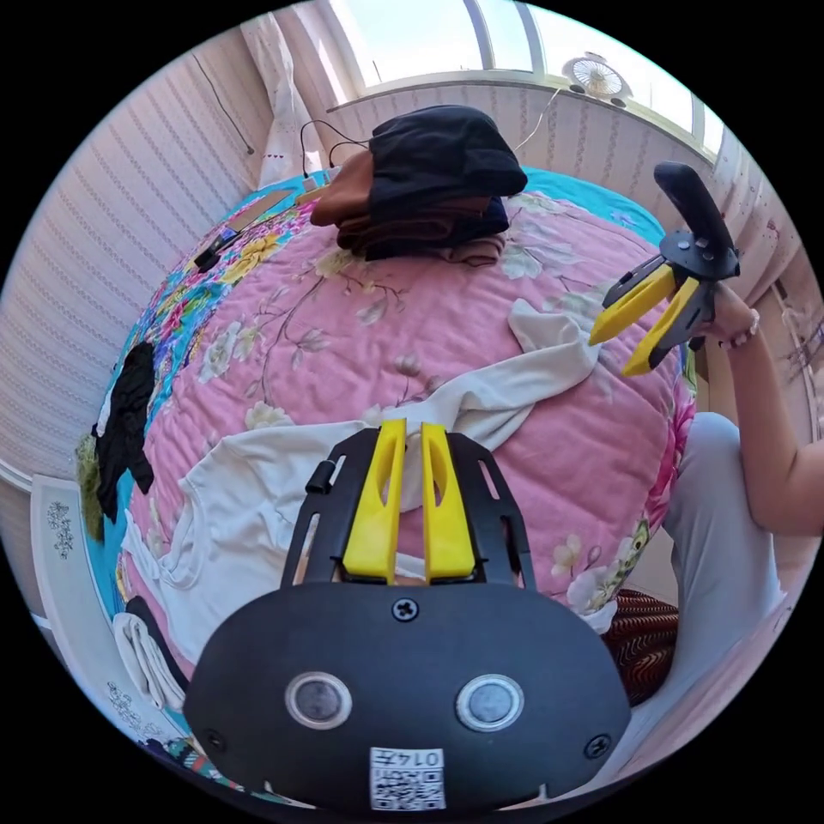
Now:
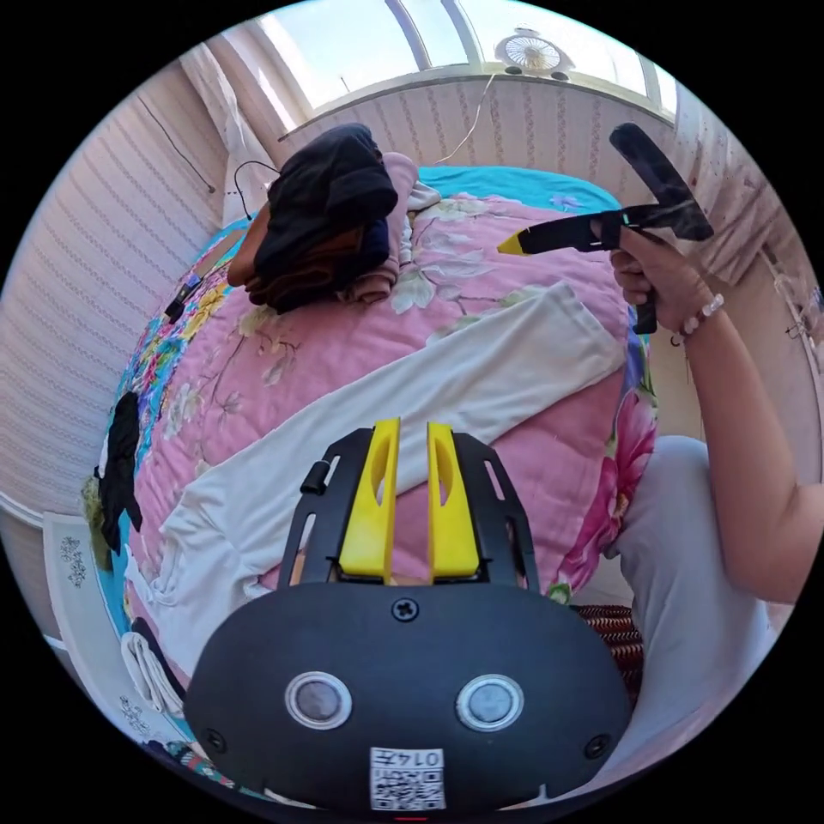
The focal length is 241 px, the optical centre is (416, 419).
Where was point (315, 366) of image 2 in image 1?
[433, 310]
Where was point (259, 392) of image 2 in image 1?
[353, 330]
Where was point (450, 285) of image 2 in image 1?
[552, 265]
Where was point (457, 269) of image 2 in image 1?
[554, 254]
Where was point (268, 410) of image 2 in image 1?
[368, 348]
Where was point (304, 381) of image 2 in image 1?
[419, 322]
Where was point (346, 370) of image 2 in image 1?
[471, 317]
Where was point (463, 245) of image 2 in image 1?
[553, 236]
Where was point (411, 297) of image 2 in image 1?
[521, 268]
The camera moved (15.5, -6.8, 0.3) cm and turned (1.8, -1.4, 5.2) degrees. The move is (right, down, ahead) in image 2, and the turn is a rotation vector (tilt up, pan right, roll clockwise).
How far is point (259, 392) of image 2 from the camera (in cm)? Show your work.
In image 1: (353, 330)
Lens distortion: too large to triangulate
Depth by eye ≈ 33.4 cm
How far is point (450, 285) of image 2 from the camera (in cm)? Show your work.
In image 1: (552, 265)
Lens distortion: too large to triangulate
Depth by eye ≈ 30.4 cm
